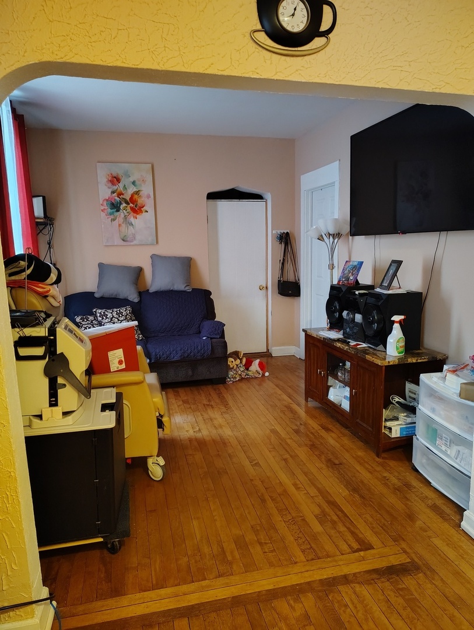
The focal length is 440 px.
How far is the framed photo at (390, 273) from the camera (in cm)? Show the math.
Edge pixels: (398, 259), (382, 290)
Physical span ≈ 24.8 cm
Apparent span = √((398 - 382)² + (290 - 259)²) = 35 px
Depth = focal length × physical span / apparent span = 440 × 24.8 / 35 = 311.8 cm
